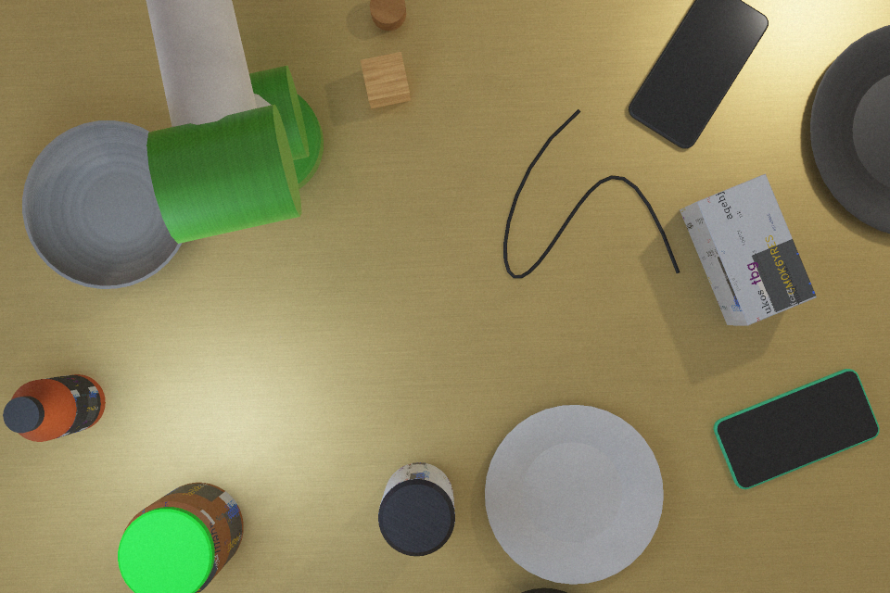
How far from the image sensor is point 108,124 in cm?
104.2

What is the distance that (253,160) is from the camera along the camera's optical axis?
746 millimetres

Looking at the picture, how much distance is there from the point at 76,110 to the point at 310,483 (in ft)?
1.39

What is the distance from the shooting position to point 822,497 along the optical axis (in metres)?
1.08

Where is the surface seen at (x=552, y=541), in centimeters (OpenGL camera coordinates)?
(10.2, -23.4, -107.2)

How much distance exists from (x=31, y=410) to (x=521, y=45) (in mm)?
560

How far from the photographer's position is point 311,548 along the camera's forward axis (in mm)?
1076

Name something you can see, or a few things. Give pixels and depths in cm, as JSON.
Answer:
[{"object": "phone", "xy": [796, 428], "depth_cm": 107.4}, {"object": "jar", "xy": [181, 540], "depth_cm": 93.7}]

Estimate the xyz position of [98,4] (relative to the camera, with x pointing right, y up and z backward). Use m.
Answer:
(-0.335, 0.283, -1.087)

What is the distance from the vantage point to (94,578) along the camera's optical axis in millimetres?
1074

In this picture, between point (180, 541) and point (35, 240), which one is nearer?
point (180, 541)

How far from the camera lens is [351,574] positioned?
107.6 centimetres

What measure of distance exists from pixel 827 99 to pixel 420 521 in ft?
1.82

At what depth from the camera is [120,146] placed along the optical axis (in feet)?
3.50

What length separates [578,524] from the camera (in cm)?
107.4

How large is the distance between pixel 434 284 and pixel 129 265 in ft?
0.95

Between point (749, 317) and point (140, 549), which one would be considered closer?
point (140, 549)

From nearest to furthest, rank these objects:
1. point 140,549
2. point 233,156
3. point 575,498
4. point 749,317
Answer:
point 233,156
point 140,549
point 749,317
point 575,498
